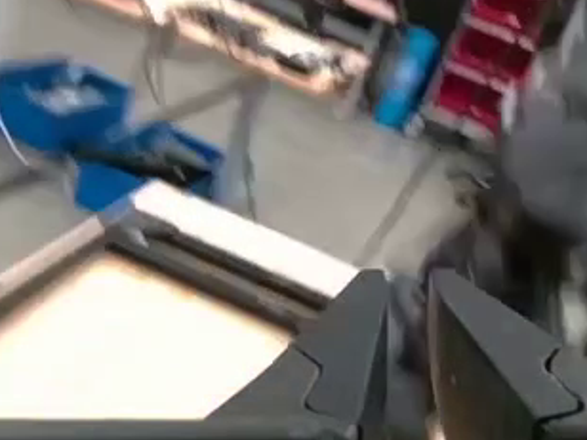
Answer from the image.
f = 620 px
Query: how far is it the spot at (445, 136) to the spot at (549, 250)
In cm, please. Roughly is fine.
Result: 420 cm
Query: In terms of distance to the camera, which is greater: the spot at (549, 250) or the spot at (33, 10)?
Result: the spot at (33, 10)
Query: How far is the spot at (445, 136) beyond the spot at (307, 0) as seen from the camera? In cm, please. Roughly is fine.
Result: 75 cm
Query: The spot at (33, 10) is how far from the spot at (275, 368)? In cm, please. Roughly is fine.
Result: 421 cm
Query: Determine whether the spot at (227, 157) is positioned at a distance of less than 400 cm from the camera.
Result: yep
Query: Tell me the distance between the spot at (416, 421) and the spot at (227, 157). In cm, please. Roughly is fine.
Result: 212 cm
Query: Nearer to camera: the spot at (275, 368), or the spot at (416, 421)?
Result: the spot at (275, 368)
